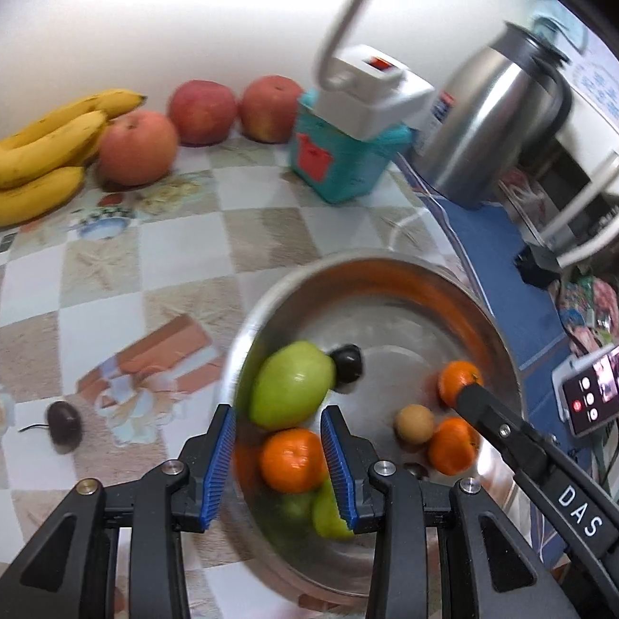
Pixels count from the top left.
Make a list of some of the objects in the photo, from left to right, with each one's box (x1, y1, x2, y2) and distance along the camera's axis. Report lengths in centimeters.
- dark cherry: [46, 400, 82, 450]; 13.2 cm
- yellow banana: [66, 123, 108, 166]; 19.8 cm
- red apple: [99, 110, 178, 186]; 17.9 cm
- red apple: [168, 80, 237, 146]; 21.1 cm
- stainless steel bowl: [220, 250, 523, 604]; 21.0 cm
- red apple: [239, 75, 303, 143]; 22.4 cm
- green fruit: [250, 340, 335, 430]; 14.8 cm
- green fruit: [278, 492, 317, 525]; 15.1 cm
- teal plastic container: [290, 90, 412, 204]; 20.4 cm
- green fruit: [312, 479, 354, 540]; 13.0 cm
- dark cherry: [329, 344, 363, 386]; 16.9 cm
- dark cherry: [403, 462, 429, 480]; 15.2 cm

